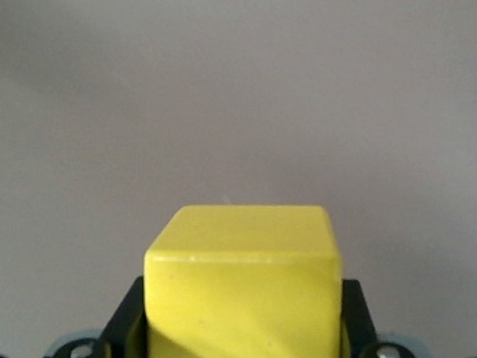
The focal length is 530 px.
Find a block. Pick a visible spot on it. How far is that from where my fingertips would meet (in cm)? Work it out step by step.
Where the fingertips would meet: at (251, 308), depth ~ 16.4 cm
Block: at (242, 278), depth ~ 13.5 cm
Ahead = object depth - fingertip depth = 13.5 - 16.4 = -2.9 cm
Right of the fingertips ~ 0.0 cm
Down from the fingertips ~ -1.8 cm
Total distance = sqrt(ahead**2 + right**2 + down**2) = sqrt((-2.9)**2 + 0.0**2 + (-1.8)**2) = 3.4 cm
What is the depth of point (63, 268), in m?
0.47
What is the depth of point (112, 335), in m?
0.12
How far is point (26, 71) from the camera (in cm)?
44.7
